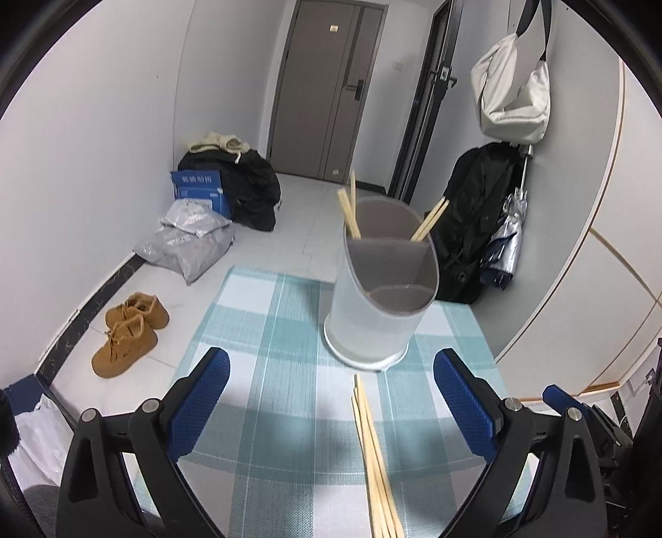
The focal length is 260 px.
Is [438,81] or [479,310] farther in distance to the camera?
[438,81]

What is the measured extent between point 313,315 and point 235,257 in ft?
2.949

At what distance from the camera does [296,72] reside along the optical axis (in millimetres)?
1759

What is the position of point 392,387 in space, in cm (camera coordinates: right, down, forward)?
(7.4, 12.7, 28.3)

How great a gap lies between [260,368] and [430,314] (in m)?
0.287

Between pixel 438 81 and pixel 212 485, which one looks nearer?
pixel 212 485

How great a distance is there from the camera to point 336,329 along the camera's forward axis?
11.29 inches

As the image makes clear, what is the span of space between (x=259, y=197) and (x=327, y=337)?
109.9 centimetres

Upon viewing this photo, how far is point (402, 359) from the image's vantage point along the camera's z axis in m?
0.323

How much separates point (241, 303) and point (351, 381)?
18.3 cm

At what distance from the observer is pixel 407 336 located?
0.273 metres

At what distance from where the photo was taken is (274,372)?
272 millimetres

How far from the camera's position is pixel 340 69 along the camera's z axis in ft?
5.633

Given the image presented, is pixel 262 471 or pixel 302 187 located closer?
pixel 262 471

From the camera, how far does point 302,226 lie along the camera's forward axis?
149.9cm

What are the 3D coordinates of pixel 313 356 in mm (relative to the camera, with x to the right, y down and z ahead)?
(-21, 91, 302)

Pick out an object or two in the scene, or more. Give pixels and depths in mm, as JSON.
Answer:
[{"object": "black coat", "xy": [480, 219], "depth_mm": 469}, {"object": "blue box", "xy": [201, 190], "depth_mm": 1088}, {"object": "teal checked tablecloth", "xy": [265, 331], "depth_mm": 317}, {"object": "frosted white utensil holder", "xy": [375, 306], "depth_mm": 234}]

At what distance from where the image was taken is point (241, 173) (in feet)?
3.707
